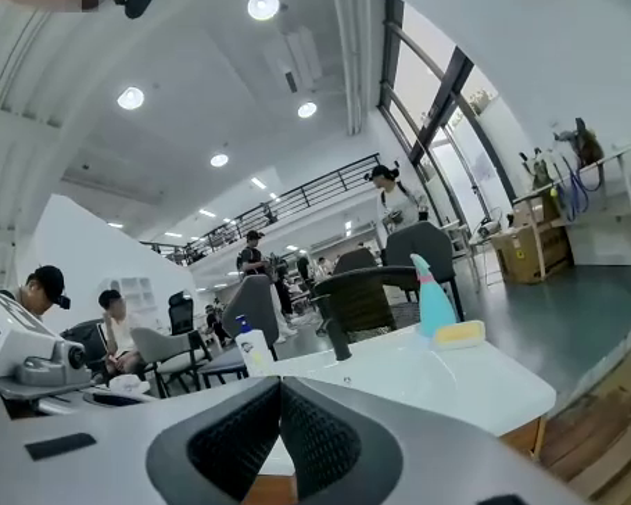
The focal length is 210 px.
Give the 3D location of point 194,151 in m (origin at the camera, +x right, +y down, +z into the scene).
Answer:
(-3.230, -2.878, 5.031)

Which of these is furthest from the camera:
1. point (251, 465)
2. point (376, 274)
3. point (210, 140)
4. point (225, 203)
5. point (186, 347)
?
point (225, 203)

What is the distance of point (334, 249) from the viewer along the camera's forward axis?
667.0 cm

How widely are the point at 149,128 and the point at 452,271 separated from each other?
6.28 metres

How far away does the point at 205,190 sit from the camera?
608.0 cm

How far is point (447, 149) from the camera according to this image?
3.50 metres

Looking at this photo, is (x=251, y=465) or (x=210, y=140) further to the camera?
(x=210, y=140)

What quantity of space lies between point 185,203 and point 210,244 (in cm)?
163.0

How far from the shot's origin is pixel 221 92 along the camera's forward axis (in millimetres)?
3882

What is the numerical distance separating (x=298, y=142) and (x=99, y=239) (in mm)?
5680

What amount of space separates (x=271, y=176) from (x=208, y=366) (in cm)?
613.4

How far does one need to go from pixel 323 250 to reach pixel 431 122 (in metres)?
4.41

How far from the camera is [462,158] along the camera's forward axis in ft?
10.34

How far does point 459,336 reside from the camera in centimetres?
36.1

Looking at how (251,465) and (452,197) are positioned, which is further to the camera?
(452,197)

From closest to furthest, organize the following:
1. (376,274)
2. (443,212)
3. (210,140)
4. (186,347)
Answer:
(376,274)
(186,347)
(443,212)
(210,140)

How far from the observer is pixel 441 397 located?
263 millimetres

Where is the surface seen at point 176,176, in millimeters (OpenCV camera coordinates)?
(-4044, -2374, 5369)

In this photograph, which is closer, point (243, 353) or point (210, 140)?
point (243, 353)

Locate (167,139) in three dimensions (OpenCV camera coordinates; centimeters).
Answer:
(-363.9, -300.6, 429.8)

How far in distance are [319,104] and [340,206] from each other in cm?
283.4

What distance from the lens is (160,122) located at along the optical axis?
3.85m

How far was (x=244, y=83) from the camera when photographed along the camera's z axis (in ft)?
12.83
